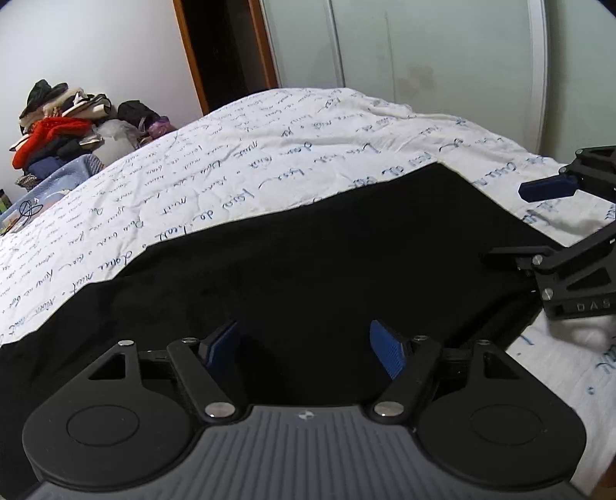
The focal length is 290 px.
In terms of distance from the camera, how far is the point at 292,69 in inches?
51.23

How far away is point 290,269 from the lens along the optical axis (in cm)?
20.1

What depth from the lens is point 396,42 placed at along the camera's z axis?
621mm

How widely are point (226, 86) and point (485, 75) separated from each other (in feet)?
10.407

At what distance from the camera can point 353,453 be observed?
4.4 cm

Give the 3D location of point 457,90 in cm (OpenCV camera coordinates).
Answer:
(36.9, -40.0, 54.5)

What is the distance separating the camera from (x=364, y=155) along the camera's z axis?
0.311 m

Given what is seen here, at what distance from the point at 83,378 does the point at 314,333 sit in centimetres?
12.4

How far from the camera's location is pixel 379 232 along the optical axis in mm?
208

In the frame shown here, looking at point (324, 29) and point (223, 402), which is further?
point (324, 29)

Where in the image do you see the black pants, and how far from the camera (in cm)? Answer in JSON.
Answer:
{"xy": [308, 261], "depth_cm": 20.3}

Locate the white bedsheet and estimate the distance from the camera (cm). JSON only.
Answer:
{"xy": [238, 153], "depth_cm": 40.0}

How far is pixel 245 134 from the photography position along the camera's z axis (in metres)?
0.465

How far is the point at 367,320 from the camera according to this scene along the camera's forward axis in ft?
0.526

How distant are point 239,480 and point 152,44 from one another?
287.2cm

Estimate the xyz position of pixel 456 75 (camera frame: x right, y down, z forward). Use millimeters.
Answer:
(361, -430, 520)

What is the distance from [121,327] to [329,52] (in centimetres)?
116.6

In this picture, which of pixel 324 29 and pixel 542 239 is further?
pixel 324 29

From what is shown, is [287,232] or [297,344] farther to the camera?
[287,232]
